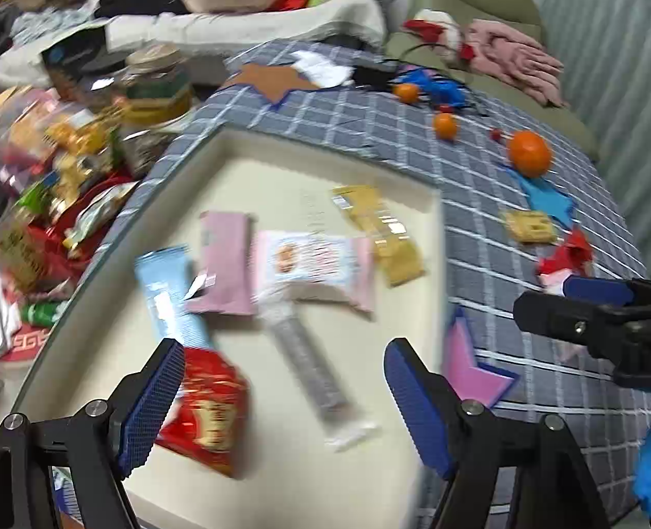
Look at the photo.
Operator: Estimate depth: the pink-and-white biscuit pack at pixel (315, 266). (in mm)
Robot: Approximately 198 mm.
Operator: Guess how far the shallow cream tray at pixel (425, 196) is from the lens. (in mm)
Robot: Close to 270 mm.
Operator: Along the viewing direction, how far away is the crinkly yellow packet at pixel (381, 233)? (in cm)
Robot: I'd say 23.5 cm.
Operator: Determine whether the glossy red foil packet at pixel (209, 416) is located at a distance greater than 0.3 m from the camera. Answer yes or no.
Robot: no
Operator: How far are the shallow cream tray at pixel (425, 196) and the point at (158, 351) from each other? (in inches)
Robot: 9.7 in
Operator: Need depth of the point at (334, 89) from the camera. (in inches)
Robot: It's 16.2 in away.
